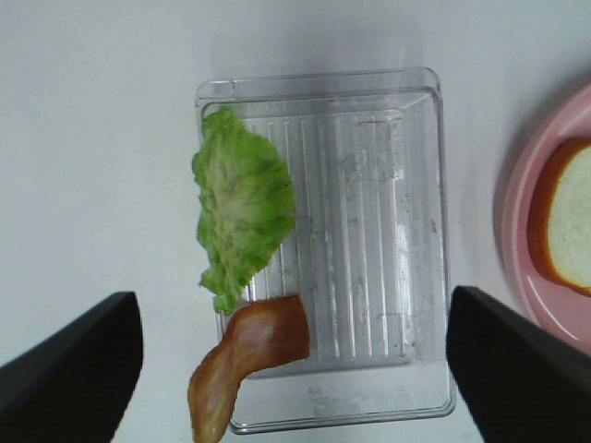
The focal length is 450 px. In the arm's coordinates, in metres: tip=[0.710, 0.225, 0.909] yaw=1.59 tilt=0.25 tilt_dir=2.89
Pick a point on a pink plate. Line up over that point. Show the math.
Pink plate: pixel (555, 306)
Where the gripper would land: (270, 217)
Error right in the picture ≈ 0.193 m
Error up in the picture ≈ -0.059 m
Picture right, in the arm's axes = (cos(yaw), sin(yaw)) = (cos(1.59), sin(1.59)) = (-0.019, 1.000)
Picture up, in the arm's axes = (-sin(yaw), cos(yaw)) = (-1.000, -0.019)
Move = error right × picture right + error up × picture up = 0.193 × (-0.019, 1.000) + (-0.059) × (-1.000, -0.019) = (0.055, 0.194) m
Target = tip + move = (0.710, 0.225) + (0.055, 0.194) = (0.765, 0.419) m
Distance to move = √(0.055² + 0.194²) = 0.202 m
Already lined up (within 0.02 m)? 0.202 ≥ 0.02, so no
